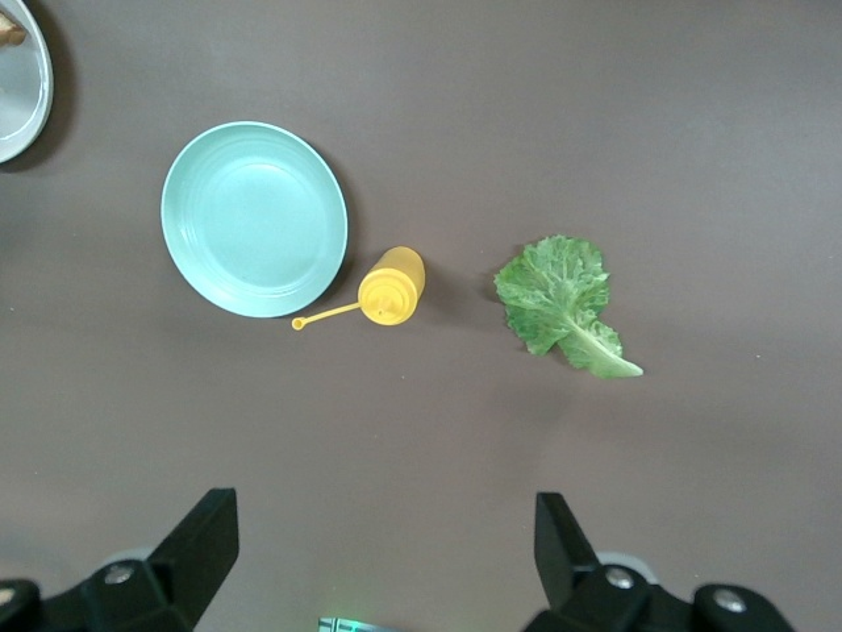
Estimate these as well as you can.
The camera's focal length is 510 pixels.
Prompt: Looking at this image, is the green lettuce leaf placed to the right or the left of the yellow squeeze bottle?
Response: Right.

Prompt: Is the mint green plate near (253, 217) narrow enough for a 300 millimetres grip? Reply YES or NO.
Response: YES.

Prompt: For the yellow squeeze bottle, the stationary target, which direction must the mint green plate near (253, 217) be moved horizontally in the image?
Response: Right.

